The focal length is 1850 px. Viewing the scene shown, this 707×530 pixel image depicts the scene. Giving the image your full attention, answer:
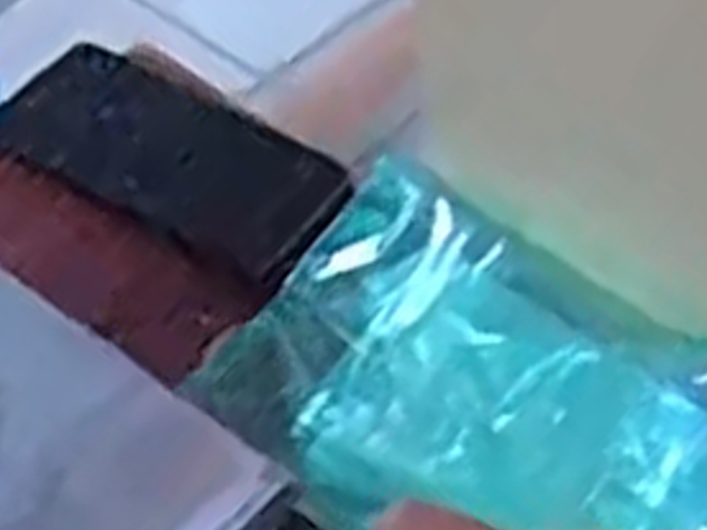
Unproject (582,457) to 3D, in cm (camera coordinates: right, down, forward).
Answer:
(8.8, 7.4, 70.7)

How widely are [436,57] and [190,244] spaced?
18.4 centimetres

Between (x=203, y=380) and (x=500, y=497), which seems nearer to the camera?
(x=500, y=497)

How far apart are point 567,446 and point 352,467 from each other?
0.090 metres

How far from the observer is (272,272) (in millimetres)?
844

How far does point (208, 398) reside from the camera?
0.797 meters

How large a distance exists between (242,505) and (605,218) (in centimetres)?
19.5

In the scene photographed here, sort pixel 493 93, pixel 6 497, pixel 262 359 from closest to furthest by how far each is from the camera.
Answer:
pixel 6 497, pixel 493 93, pixel 262 359

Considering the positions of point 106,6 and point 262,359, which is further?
point 106,6

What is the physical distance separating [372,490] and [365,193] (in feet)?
0.496

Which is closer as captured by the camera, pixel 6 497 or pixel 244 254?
pixel 6 497

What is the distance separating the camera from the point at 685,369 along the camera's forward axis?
28.98 inches

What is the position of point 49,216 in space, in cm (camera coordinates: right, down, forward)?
(-13.7, -2.2, 86.3)

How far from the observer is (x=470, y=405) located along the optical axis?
738 mm

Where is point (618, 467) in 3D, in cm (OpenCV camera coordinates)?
(10.2, 7.8, 70.6)

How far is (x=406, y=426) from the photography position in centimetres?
74.5

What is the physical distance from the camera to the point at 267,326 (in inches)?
31.71

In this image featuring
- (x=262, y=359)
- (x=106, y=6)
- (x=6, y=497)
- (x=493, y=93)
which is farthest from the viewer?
(x=106, y=6)

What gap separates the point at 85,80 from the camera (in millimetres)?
878

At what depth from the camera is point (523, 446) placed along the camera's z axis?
0.718 m

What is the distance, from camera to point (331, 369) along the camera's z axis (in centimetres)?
77.7

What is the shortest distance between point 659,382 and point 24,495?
263 millimetres

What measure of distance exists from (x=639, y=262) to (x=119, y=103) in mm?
280
